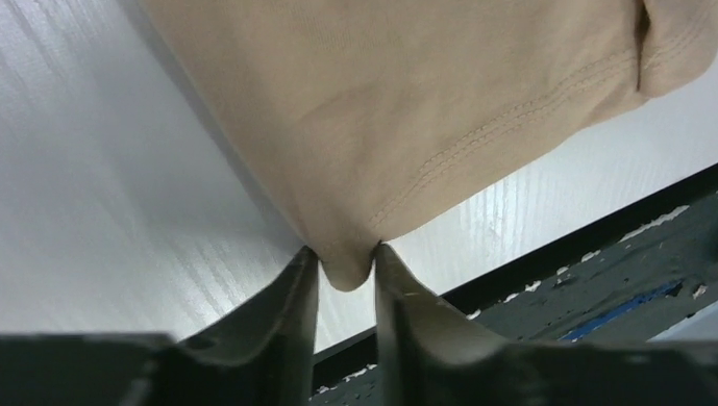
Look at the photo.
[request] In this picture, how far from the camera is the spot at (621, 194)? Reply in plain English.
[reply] 20.5cm or so.
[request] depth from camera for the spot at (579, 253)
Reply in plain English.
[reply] Depth: 21.8cm.
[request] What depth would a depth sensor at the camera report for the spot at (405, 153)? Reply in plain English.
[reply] Estimated at 13.7cm.
